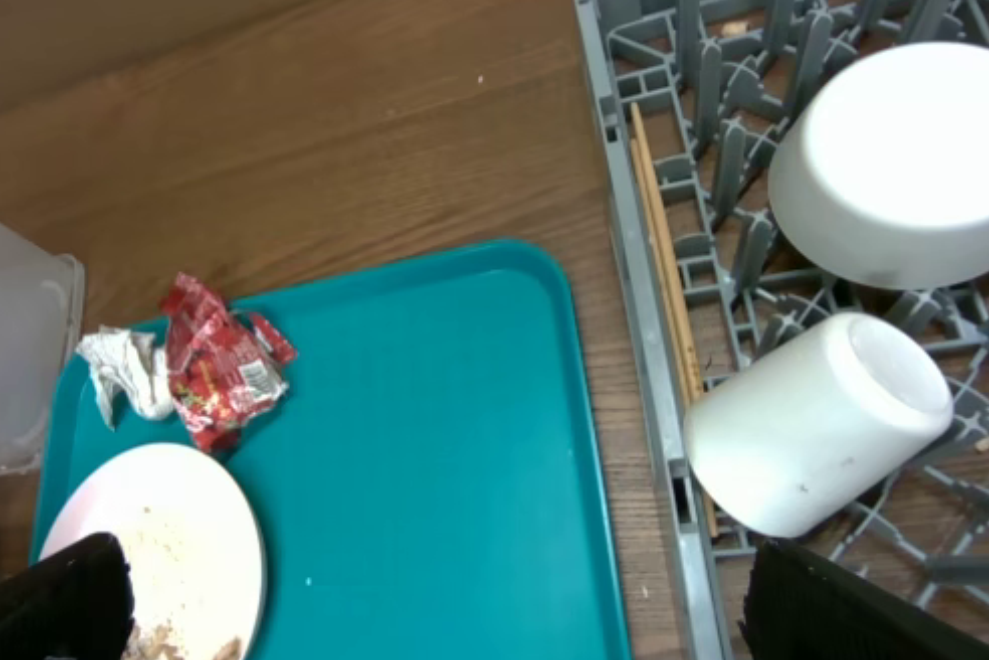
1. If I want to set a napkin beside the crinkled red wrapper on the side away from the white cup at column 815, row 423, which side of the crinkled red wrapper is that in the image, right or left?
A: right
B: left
B
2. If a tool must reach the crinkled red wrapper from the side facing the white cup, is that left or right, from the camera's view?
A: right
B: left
A
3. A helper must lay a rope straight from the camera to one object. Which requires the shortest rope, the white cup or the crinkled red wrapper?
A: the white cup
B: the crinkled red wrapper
A
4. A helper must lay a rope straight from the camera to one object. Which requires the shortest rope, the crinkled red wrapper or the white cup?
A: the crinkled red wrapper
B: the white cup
B
